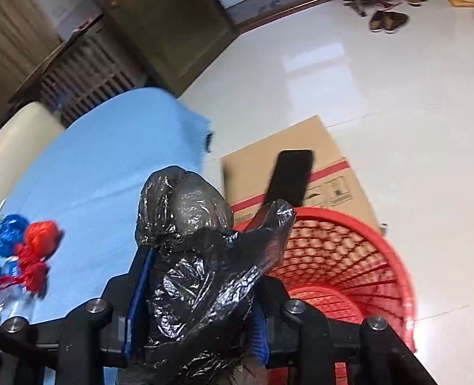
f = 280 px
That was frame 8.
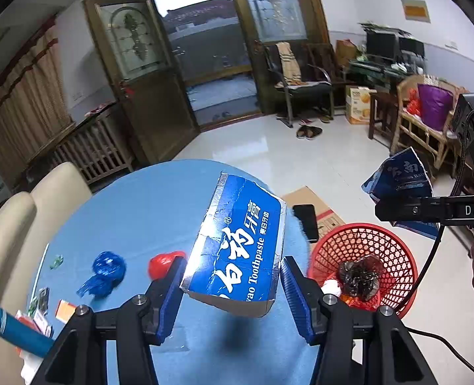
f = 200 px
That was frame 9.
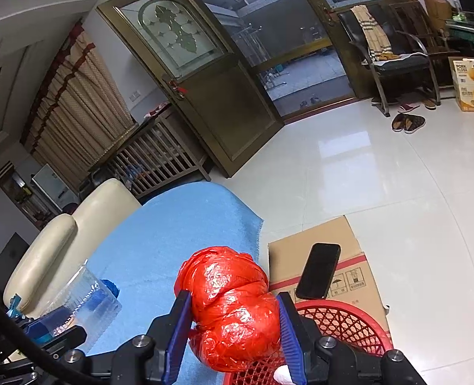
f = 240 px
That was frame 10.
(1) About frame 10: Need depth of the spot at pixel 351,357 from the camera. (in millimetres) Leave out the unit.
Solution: 58
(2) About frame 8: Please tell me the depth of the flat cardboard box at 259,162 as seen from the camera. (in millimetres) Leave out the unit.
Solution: 545
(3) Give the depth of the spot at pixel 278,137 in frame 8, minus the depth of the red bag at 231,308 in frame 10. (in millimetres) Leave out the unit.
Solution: 463
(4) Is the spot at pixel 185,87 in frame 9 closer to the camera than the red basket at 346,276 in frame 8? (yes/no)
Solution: no
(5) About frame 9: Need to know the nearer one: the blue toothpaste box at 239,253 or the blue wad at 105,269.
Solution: blue toothpaste box
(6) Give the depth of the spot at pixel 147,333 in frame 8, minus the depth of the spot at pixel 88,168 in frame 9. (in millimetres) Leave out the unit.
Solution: -1789
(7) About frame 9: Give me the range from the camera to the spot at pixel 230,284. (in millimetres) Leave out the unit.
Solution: 103
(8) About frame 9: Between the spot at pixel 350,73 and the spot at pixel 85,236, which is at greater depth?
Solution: spot at pixel 350,73
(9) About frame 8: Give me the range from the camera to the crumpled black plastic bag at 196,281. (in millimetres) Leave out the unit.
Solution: 86
